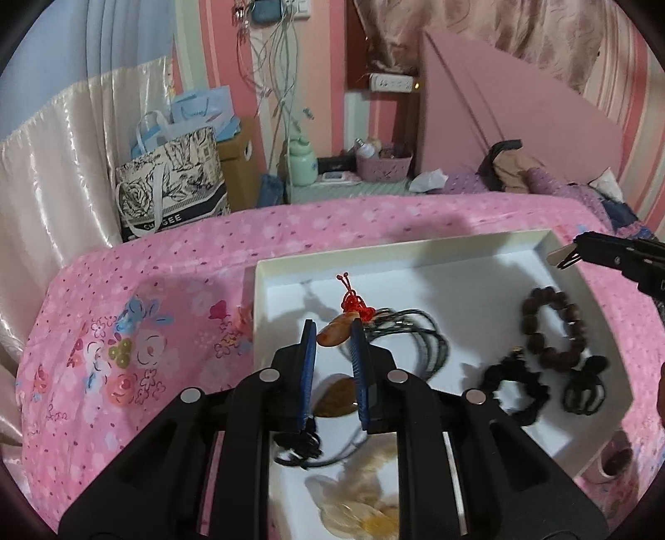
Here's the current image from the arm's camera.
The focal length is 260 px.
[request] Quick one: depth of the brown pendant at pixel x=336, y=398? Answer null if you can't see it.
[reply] Depth: 15.1 cm.
